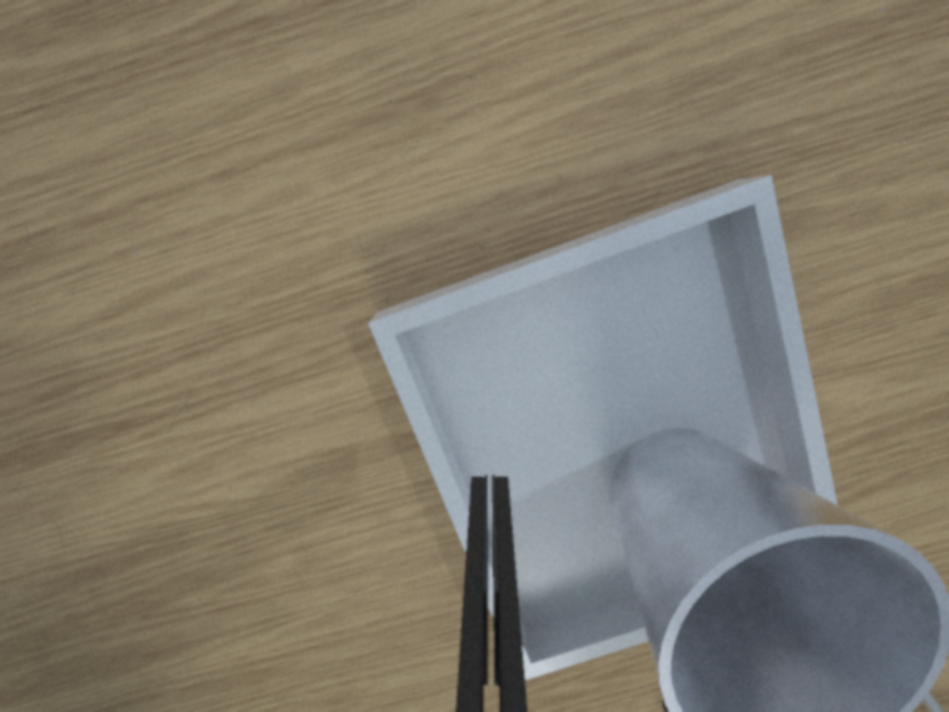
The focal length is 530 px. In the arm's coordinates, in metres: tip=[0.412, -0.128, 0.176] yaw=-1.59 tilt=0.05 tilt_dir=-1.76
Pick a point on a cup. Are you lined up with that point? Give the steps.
Cup: pixel (779, 598)
Spot straight below the gripper: (477, 397)
Offset right in the picture ≈ 0.101 m
Offset up in the picture ≈ -0.060 m
Picture right, in the arm's axes = (cos(yaw), sin(yaw)) = (cos(-1.59), sin(-1.59)) = (-0.019, -1.000)
Picture up, in the arm's axes = (-sin(yaw), cos(yaw)) = (1.000, -0.019)
Move = offset right * picture right + offset up * picture up = 0.101 * (-0.019, -1.000) + (-0.060) * (1.000, -0.019) = (-0.062, -0.100) m
Goal = tip + move = (0.412, -0.128) + (-0.062, -0.100) = (0.350, -0.228) m
Distance to move = sqrt((-0.062)^2 + (-0.100)^2) = 0.118 m
Lined up (within 0.02 m)? 0.118 >= 0.02, so no
